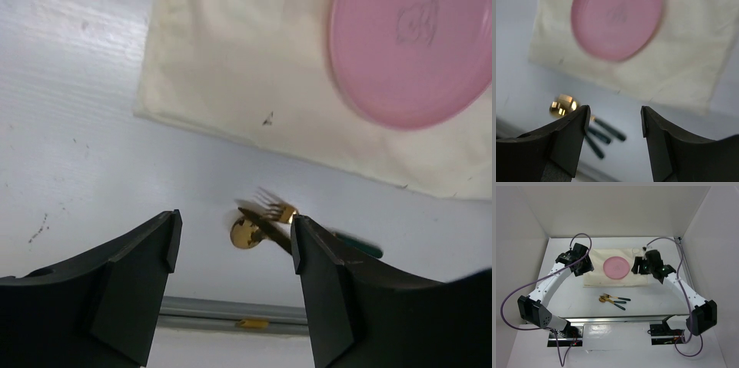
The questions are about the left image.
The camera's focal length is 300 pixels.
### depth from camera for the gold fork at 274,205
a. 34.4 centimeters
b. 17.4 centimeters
a. 34.4 centimeters

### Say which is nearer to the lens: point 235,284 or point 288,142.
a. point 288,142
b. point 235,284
a. point 288,142

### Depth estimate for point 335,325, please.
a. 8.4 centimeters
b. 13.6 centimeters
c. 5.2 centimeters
a. 8.4 centimeters

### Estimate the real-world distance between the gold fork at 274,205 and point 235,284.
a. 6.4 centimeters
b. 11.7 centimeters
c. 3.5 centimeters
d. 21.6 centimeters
b. 11.7 centimeters

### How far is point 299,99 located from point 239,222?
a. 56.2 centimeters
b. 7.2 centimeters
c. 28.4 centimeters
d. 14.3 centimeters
d. 14.3 centimeters

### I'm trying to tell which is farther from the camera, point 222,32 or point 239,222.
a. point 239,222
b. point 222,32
a. point 239,222

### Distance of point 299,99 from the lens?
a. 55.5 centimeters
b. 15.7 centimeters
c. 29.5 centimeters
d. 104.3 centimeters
c. 29.5 centimeters

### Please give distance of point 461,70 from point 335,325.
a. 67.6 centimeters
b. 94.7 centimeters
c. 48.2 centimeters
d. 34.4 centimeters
d. 34.4 centimeters

